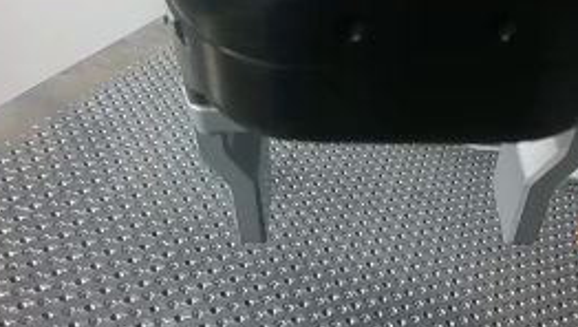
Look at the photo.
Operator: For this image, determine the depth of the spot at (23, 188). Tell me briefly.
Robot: 0.597 m or so.
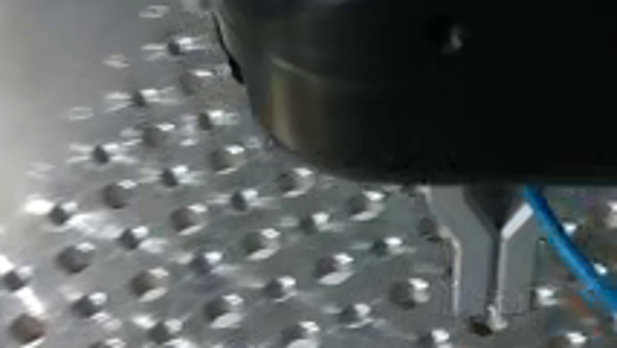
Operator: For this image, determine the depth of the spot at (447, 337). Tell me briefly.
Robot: 0.206 m or so.
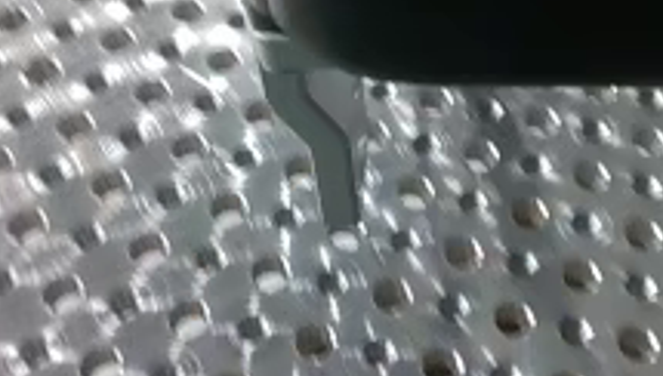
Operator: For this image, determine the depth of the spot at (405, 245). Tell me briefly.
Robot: 0.223 m or so.
